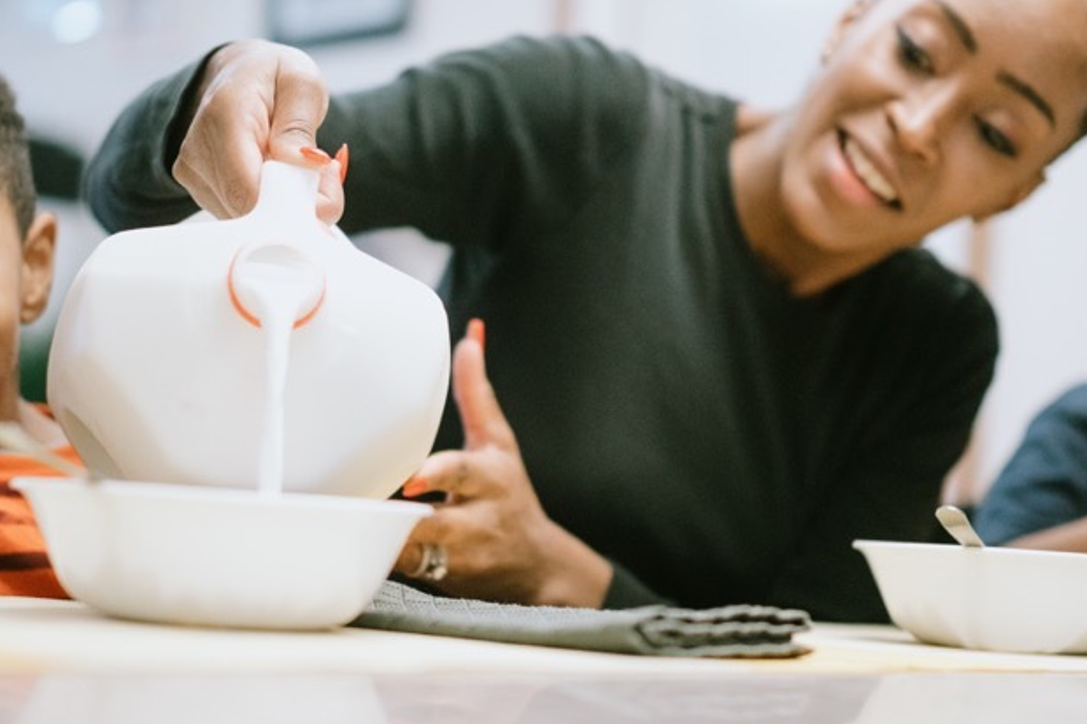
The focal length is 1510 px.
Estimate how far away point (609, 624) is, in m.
0.564
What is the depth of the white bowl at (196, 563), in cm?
50.5
